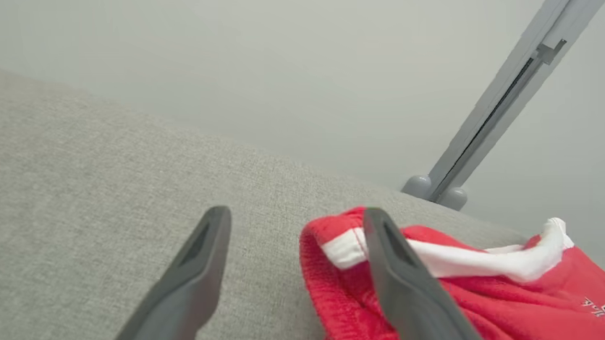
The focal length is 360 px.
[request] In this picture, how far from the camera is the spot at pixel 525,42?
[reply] 480 millimetres
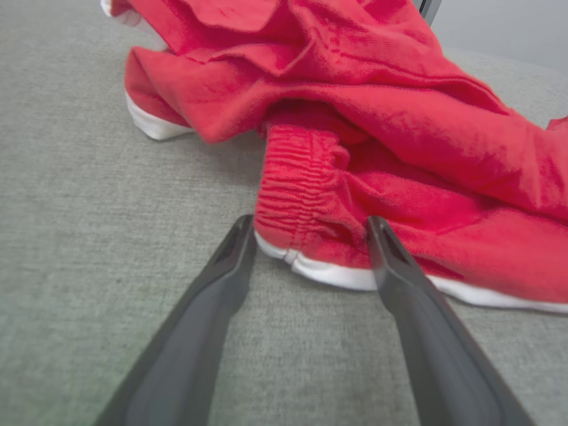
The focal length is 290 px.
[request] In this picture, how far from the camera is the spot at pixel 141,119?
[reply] 130 millimetres
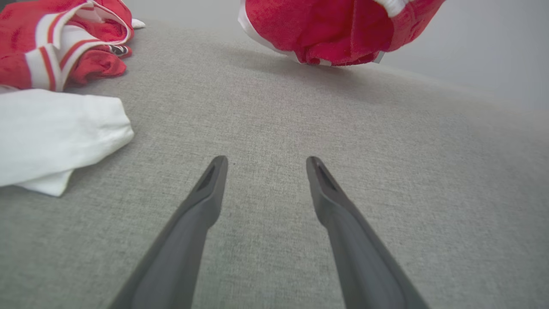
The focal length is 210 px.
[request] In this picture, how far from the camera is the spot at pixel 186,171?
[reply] 141 millimetres
